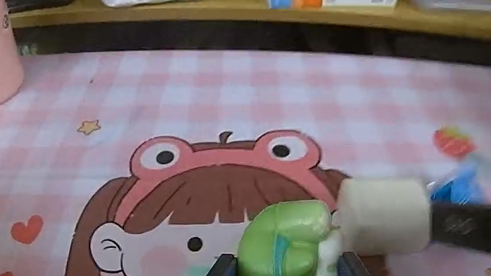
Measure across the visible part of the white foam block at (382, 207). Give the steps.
Actual size: about 4.7 cm
Endpoints: (382, 179), (382, 254)
Apparent size = 254 - 179 = 75 px
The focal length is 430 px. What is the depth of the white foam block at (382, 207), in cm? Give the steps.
Depth = focal length * actual size / apparent size = 430 * 4.7 / 75 = 26.9 cm
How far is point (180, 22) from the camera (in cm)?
44.3
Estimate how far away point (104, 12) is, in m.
0.417
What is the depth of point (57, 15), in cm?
41.3
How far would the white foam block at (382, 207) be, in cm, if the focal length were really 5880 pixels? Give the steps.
Depth = focal length * actual size / apparent size = 5880 * 4.7 / 75 = 368.5 cm
